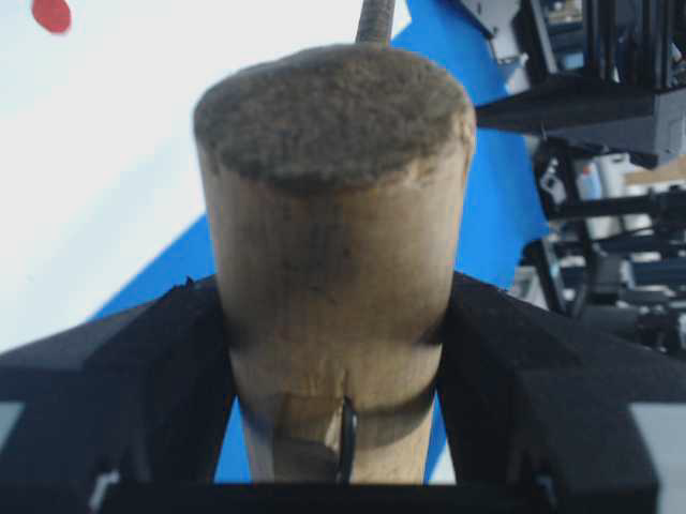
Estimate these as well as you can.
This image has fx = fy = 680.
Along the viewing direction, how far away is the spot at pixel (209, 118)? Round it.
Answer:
Approximately 9 cm.
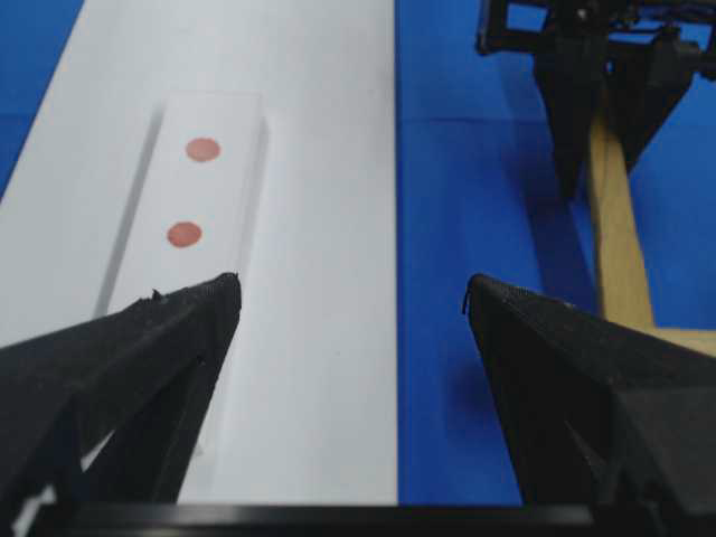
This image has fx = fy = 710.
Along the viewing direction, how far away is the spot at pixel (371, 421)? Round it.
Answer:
Approximately 33 cm.
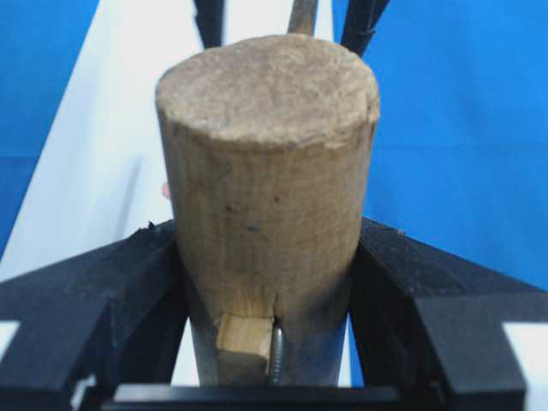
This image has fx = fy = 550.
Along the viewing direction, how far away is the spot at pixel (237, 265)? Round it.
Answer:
Approximately 10 cm.
